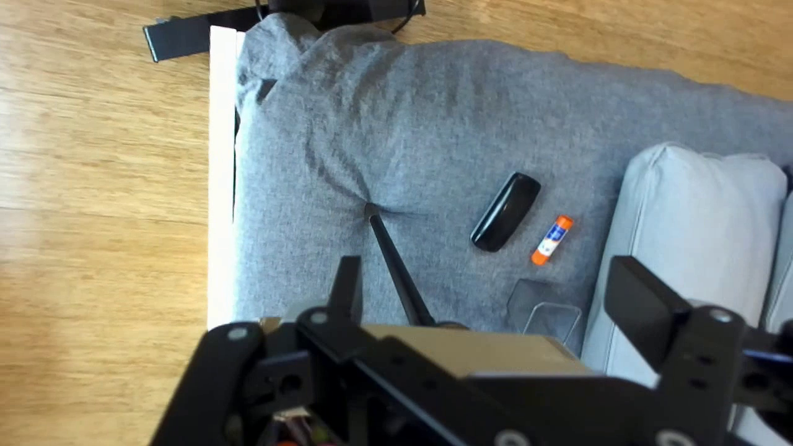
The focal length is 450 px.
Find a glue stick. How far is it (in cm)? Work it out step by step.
Position in the image: (562, 223)
Opposite edges: (535, 264), (567, 217)
Apparent size = √((567 − 535)² + (264 − 217)²) = 57 px
Physical size ≈ 11.0 cm
Distance = focal length × physical size ÷ apparent size = 450 × 11.0 ÷ 57 = 86.8 cm
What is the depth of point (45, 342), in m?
1.185
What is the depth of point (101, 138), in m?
1.111
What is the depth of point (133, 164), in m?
1.139
